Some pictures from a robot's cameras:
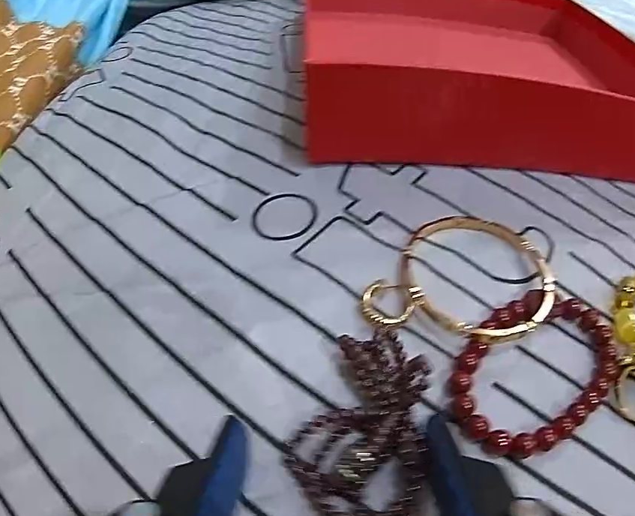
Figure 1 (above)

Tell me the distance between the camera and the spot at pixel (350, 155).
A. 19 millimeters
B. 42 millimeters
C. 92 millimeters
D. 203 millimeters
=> D.
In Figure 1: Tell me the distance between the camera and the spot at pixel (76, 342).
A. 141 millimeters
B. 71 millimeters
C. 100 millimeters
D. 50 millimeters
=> A.
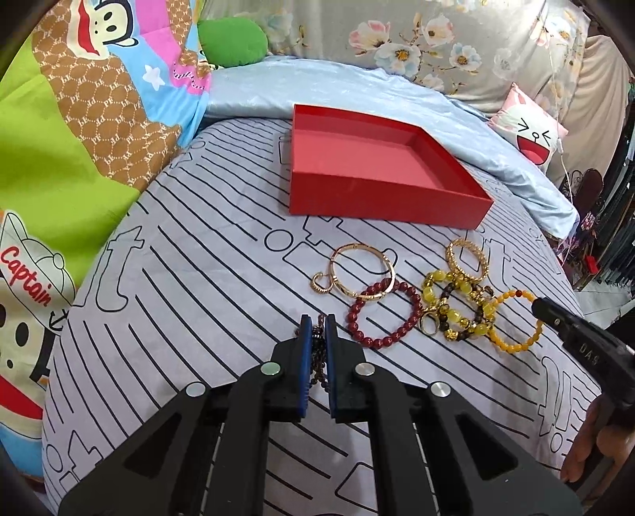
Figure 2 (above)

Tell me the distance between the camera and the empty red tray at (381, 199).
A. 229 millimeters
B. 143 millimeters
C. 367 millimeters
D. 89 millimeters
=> A.
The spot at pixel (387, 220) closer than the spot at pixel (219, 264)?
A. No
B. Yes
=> A.
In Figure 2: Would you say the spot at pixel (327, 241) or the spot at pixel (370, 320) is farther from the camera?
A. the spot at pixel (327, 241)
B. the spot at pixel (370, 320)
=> A.
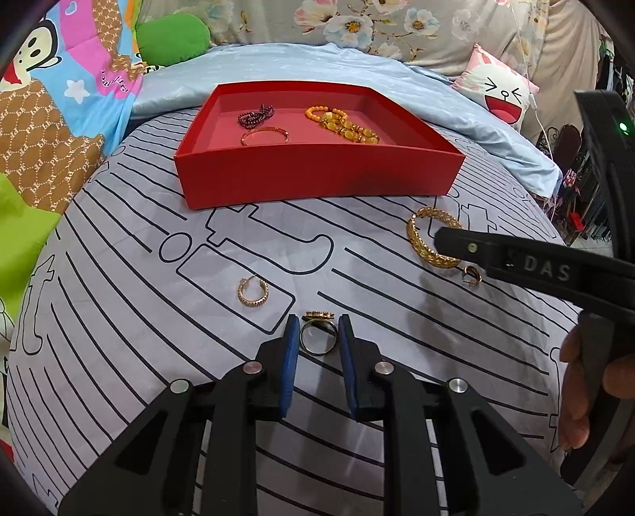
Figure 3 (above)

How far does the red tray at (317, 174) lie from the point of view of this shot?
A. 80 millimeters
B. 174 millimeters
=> B.
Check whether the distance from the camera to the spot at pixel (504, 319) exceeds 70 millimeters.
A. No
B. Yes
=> B.
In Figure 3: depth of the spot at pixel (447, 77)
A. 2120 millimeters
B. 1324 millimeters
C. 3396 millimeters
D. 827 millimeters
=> D.
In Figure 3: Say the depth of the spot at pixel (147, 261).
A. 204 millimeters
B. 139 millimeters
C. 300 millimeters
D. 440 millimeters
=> B.
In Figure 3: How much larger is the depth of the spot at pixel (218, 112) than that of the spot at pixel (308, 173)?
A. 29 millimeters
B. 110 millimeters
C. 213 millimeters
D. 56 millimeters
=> B.
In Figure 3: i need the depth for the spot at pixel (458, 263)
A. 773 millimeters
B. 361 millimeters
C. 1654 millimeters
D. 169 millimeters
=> D.
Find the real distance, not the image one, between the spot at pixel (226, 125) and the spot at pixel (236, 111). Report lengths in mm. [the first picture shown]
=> 15 millimeters.
